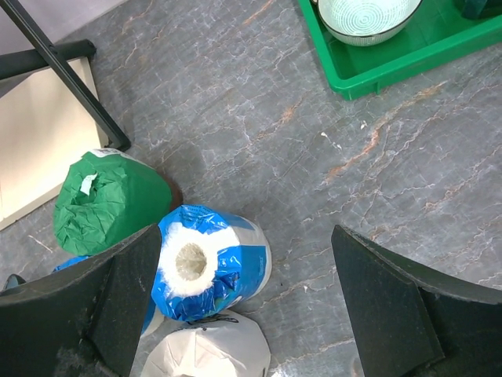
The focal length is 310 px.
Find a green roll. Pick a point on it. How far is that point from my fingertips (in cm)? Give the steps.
Where the fingertips would meet: pixel (245, 232), depth ≈ 14.9 cm
Green roll: pixel (114, 195), depth ≈ 32.6 cm
Forward = object depth - fingertip depth = 32.6 - 14.9 = 17.7 cm
Right of the fingertips ≈ -14.3 cm
Down from the fingertips ≈ -1.3 cm
Total distance = √(forward² + right² + down²) = √(17.7² + (-14.3)² + (-1.3)²) = 22.8 cm
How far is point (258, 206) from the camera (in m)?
0.396
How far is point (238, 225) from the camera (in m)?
0.314
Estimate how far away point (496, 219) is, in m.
0.307
